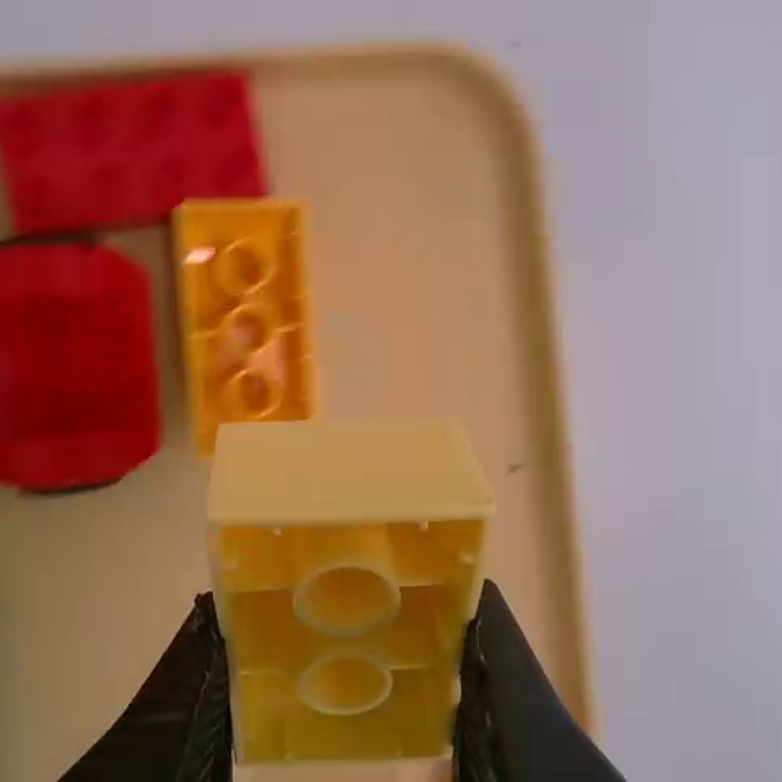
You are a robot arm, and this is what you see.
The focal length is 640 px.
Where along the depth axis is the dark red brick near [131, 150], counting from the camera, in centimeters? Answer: 15.7 centimeters.
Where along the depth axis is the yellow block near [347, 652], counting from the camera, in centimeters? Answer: 7.2 centimeters.
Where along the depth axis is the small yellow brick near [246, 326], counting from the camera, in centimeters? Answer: 16.4 centimeters.
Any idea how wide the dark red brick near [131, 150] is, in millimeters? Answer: 38 millimeters.
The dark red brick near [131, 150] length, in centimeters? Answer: 6.3 centimeters.
